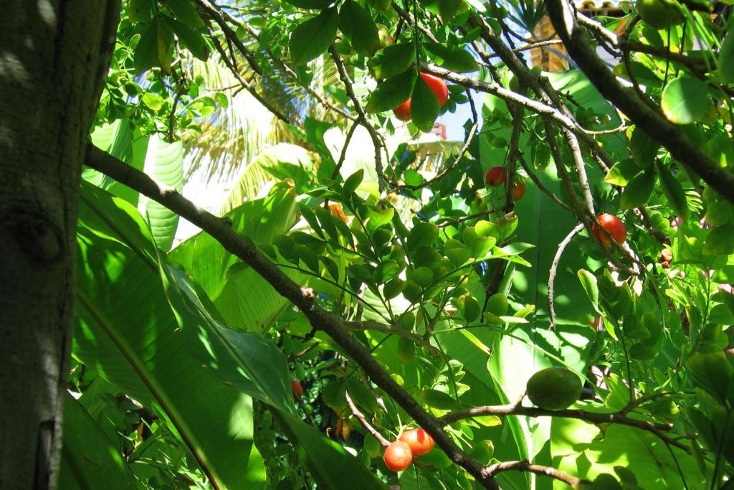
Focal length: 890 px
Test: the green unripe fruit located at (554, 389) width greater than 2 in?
no

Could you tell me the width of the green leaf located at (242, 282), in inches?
9.2 in

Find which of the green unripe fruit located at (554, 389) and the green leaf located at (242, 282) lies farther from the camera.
the green leaf

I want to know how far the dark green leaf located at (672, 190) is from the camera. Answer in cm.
78.6 cm

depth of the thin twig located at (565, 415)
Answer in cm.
77.4 cm

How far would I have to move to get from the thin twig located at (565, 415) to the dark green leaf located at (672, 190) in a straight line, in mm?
218 mm

